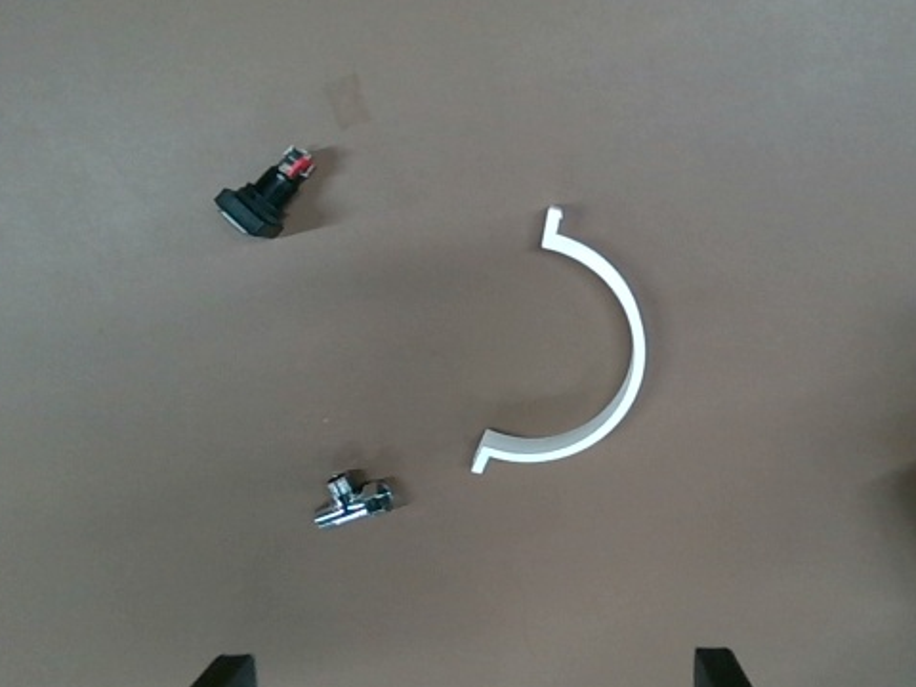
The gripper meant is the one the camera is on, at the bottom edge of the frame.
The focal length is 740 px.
Q1. fingertips to the small black component at 256,207 under 20 centimeters?
A1. nope

